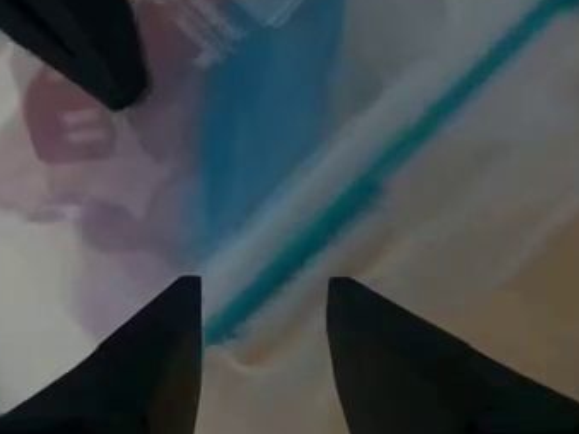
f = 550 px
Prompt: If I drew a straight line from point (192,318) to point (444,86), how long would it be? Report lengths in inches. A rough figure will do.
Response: 6

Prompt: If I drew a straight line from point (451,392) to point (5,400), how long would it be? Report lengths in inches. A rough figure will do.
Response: 10

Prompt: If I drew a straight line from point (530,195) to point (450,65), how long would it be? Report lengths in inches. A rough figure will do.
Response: 2

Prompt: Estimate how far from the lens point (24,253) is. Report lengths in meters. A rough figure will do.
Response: 0.28

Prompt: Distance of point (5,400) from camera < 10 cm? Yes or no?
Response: No.

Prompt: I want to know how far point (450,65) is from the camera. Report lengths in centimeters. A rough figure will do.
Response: 21

